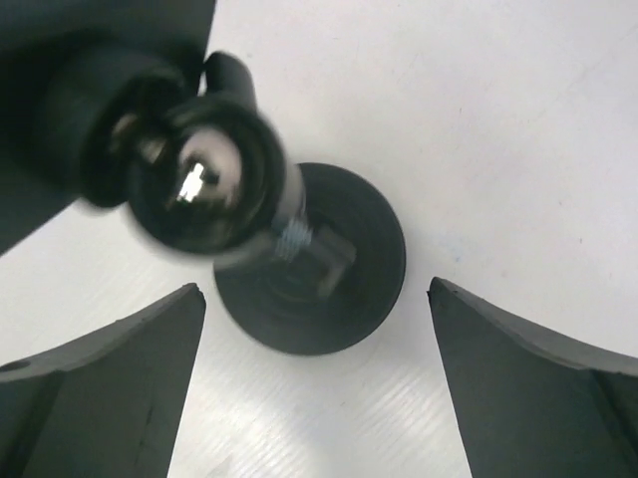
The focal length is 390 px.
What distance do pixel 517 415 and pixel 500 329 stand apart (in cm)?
2.0

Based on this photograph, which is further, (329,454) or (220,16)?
(220,16)

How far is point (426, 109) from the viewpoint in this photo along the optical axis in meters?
0.241

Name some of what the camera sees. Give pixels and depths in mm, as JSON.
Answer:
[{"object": "phone stand", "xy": [349, 250], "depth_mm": 219}]

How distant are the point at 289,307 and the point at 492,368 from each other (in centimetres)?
13.4

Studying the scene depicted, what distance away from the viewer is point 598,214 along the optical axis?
22.5cm

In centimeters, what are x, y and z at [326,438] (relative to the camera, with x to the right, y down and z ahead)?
(0.4, 10.9, 21.7)

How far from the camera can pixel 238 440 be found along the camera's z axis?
0.220 m

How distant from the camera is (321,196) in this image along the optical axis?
0.223 metres

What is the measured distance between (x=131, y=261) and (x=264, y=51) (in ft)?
0.526

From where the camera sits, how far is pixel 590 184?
22.8 cm

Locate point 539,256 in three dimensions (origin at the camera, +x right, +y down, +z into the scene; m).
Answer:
(0.127, 0.007, 0.224)

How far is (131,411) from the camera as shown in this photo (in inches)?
3.64

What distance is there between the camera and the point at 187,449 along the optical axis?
221 millimetres

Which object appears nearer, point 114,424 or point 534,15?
point 114,424

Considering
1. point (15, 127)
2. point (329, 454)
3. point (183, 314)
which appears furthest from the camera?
point (329, 454)

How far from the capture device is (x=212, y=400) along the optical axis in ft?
0.736

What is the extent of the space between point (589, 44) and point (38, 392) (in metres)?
0.315
